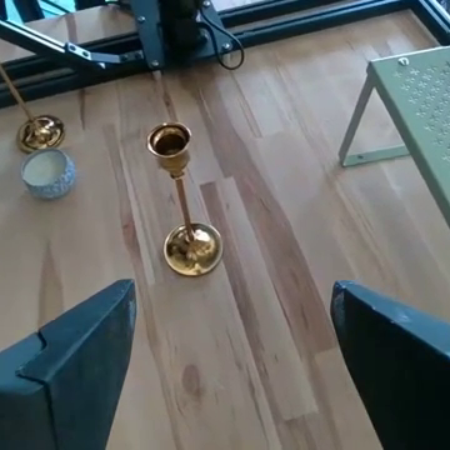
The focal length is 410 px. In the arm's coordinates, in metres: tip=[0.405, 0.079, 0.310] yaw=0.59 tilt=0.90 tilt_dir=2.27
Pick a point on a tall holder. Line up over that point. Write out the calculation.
Tall holder: pixel (193, 243)
Where the gripper would land: (258, 414)
Error right in the image ≈ -0.060 m
Error up in the image ≈ 0.174 m
Image right, in the arm's axes = (cos(yaw), sin(yaw)) = (cos(0.59), sin(0.59)) = (0.831, 0.556)
Image up, in the arm's axes = (-sin(yaw), cos(yaw)) = (-0.556, 0.831)
Move = error right * image right + error up * image up = -0.060 * (0.831, 0.556) + 0.174 * (-0.556, 0.831) = (-0.147, 0.111) m
Target = tip + move = (0.405, 0.079) + (-0.147, 0.111) = (0.258, 0.190) m
Length of the move = sqrt((-0.147)^2 + 0.111^2) = 0.184 m
Lined up to begin with (within 0.02 m)? 0.184 >= 0.02, so no
